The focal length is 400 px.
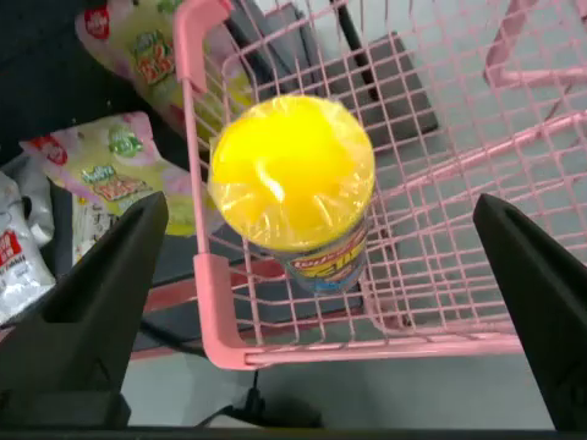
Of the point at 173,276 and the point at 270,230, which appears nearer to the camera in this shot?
the point at 270,230

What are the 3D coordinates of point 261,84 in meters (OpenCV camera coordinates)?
(-0.041, -0.169, 0.505)

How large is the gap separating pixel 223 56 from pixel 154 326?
780 millimetres

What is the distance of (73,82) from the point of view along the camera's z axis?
0.563 meters

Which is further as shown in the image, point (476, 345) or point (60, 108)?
point (60, 108)

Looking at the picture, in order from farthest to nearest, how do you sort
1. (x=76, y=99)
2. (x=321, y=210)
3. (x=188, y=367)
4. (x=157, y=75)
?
1. (x=188, y=367)
2. (x=76, y=99)
3. (x=157, y=75)
4. (x=321, y=210)

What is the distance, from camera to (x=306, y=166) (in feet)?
0.552

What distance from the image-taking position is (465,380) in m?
0.878

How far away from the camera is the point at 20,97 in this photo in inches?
22.60

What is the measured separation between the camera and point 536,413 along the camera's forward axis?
82.5 centimetres

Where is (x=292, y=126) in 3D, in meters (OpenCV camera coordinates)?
(0.000, -0.041, 0.175)

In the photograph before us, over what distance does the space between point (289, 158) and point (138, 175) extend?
0.953 feet

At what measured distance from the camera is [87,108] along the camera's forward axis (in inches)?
24.13

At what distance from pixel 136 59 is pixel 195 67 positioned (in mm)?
162

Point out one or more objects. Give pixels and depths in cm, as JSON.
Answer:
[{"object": "lid", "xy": [292, 171], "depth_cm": 16.8}]

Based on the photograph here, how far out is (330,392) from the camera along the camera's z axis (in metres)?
0.967

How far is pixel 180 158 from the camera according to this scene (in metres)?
0.582

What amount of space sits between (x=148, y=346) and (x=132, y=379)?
0.148 meters
